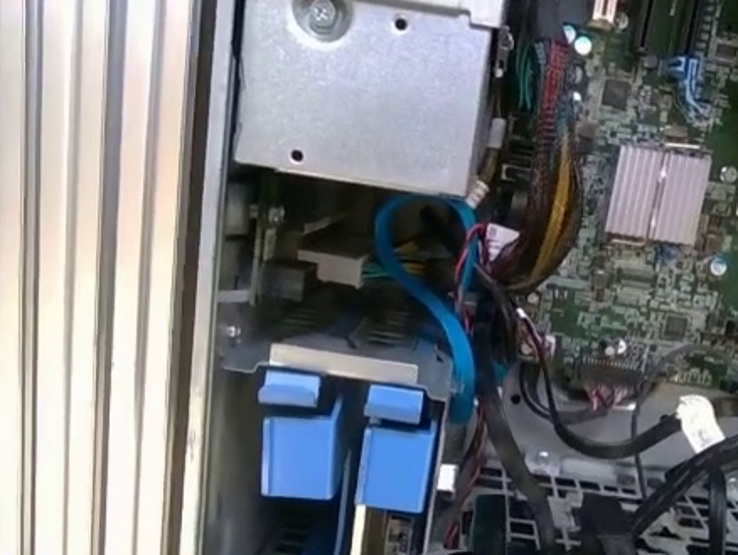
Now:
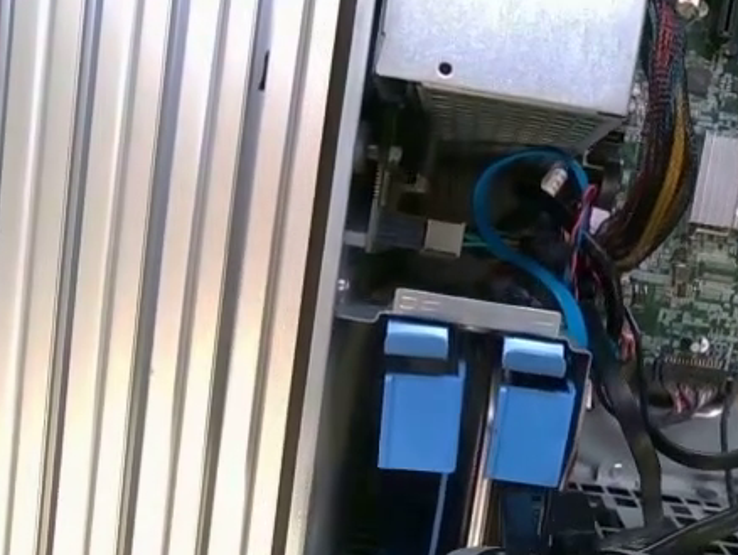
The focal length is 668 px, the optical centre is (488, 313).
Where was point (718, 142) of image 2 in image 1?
[634, 155]
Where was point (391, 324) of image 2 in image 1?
[269, 374]
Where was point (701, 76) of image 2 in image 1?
[620, 89]
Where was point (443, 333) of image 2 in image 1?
[315, 382]
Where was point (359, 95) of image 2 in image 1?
[219, 180]
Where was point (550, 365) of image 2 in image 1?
[406, 413]
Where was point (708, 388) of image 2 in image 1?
[624, 387]
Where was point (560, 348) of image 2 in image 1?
[420, 395]
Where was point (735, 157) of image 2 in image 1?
[650, 170]
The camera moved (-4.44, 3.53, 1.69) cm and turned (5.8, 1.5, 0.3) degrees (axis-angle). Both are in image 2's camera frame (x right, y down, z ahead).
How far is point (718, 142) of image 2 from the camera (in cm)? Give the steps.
Match in image 1: (634, 155)
Lens distortion: small
With the camera's turn undone = (634, 155) rotated by (-5.8, -1.5, -0.3) degrees = (613, 225)
Parallax in x = 613 − 718 = -105 px
Pixels from centre = 613 − 488 = 125 px
Depth = (focal length × move right − pixels from centre × move ahead) ÷ parallax = (668 × (-4.44) − 125 × 1.69) ÷ (-105) = (-2965.92 − 211.25) ÷ (-105) = -3177.17 ÷ (-105) = 30.3 cm
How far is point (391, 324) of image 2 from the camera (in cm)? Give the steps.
Match in image 1: (269, 374)
Lens distortion: small
With the camera's turn undone = (269, 374) rotated by (-5.8, -1.5, -0.3) degrees = (247, 445)
Parallax in x = 247 − 391 = -144 px
Pixels from centre = 247 − 488 = -241 px
Depth = (focal length × move right − pixels from centre × move ahead) ÷ parallax = (668 × (-4.44) − (-241) × 1.69) ÷ (-144) = (-2965.92 − (-407.29)) ÷ (-144) = -2558.63 ÷ (-144) = 17.8 cm
